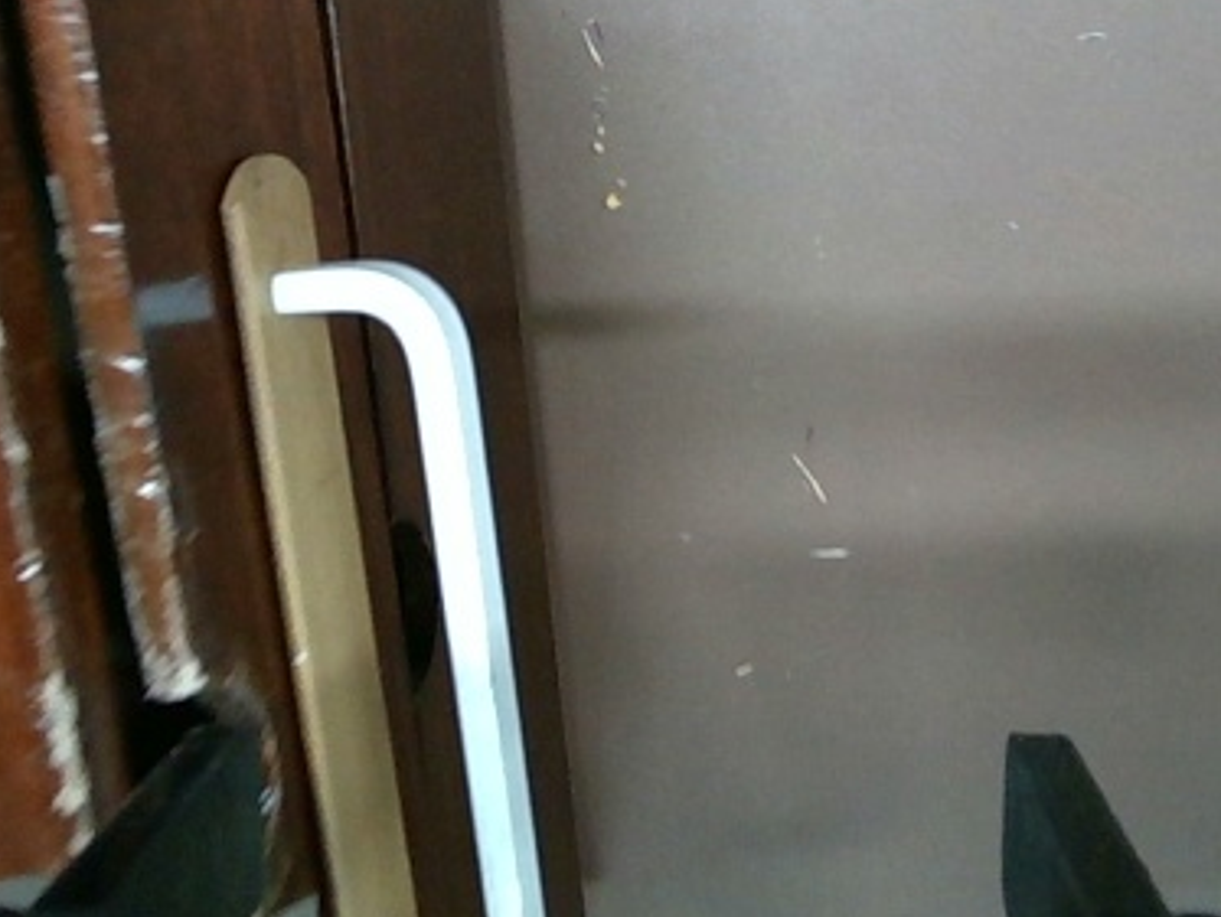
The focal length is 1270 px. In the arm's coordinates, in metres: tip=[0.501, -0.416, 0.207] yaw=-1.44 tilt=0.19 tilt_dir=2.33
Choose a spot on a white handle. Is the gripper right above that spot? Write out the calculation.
White handle: pixel (383, 288)
Where the gripper would land: (789, 354)
Error right in the picture ≈ -0.057 m
Error up in the picture ≈ 0.051 m
Picture right, in the arm's axes = (cos(yaw), sin(yaw)) = (cos(-1.44), sin(-1.44)) = (0.130, -0.991)
Picture up, in the arm's axes = (-sin(yaw), cos(yaw)) = (0.991, 0.130)
Move = error right × picture right + error up × picture up = -0.057 × (0.130, -0.991) + 0.051 × (0.991, 0.130) = (0.043, 0.063) m
Target = tip + move = (0.501, -0.416) + (0.043, 0.063) = (0.544, -0.353) m
Length of the move = √(0.043² + 0.063²) = 0.076 m
Lined up (within 0.02 m)? 0.076 ≥ 0.02, so no
